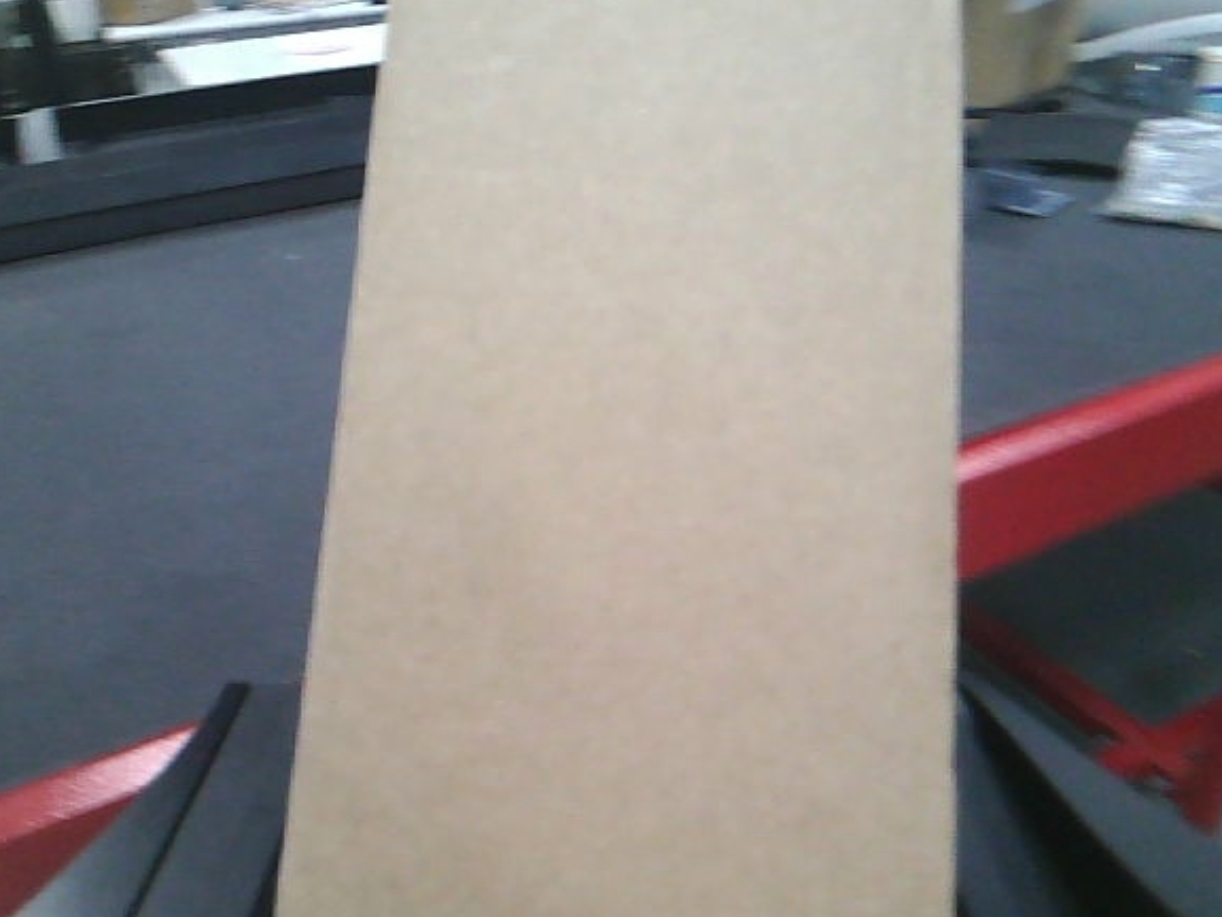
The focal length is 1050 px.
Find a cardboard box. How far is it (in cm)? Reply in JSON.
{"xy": [637, 497], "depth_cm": 7.7}
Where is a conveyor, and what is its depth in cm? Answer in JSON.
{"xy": [117, 410], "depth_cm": 80.0}
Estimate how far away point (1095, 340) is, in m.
0.801
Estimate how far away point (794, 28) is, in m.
0.083
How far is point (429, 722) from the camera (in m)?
0.076
